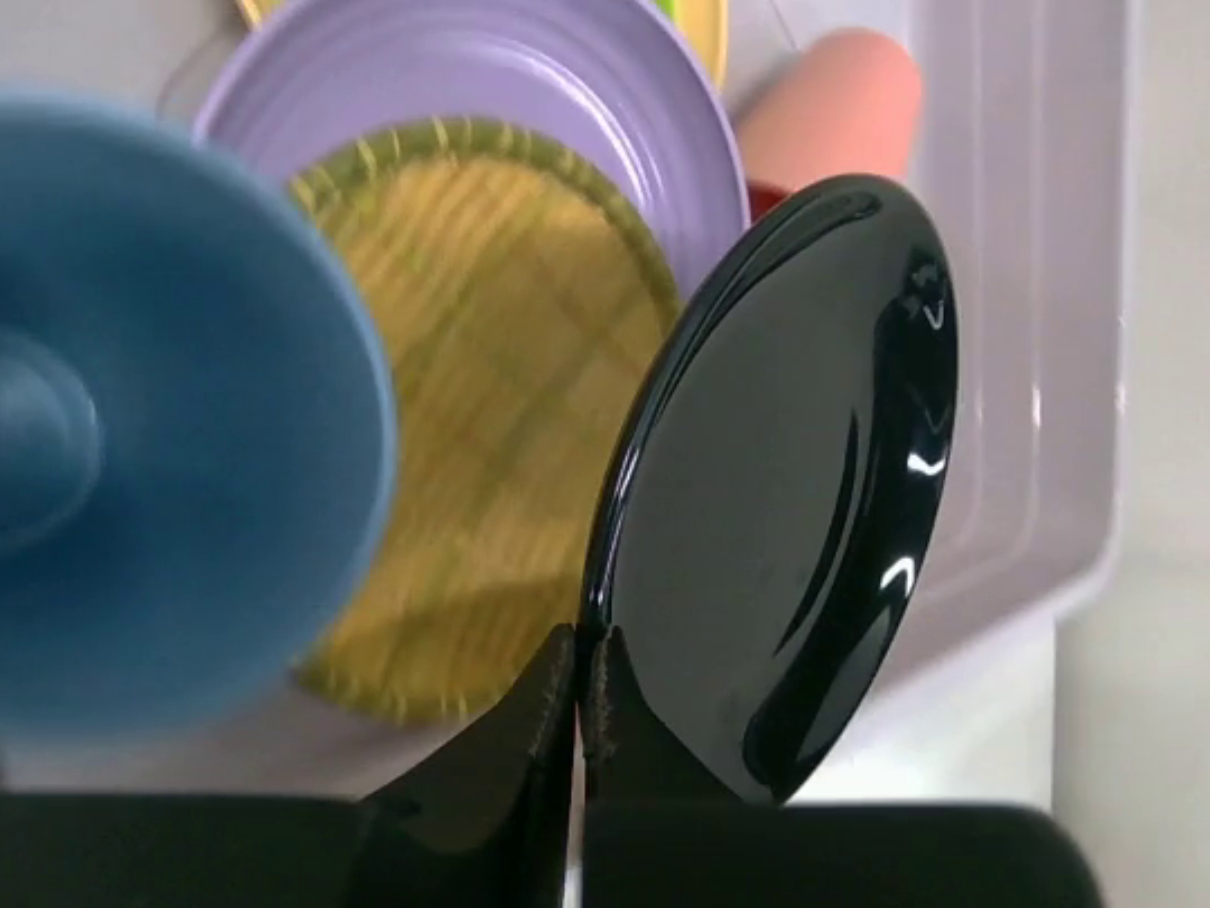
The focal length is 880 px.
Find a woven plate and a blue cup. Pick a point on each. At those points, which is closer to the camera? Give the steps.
Woven plate: at (518, 288), depth ≈ 26.9 cm
Blue cup: at (135, 299), depth ≈ 15.4 cm
Comparison: 15.4 < 26.9
Answer: blue cup
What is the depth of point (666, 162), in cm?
28.6
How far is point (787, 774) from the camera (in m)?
0.215
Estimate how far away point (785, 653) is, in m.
0.209
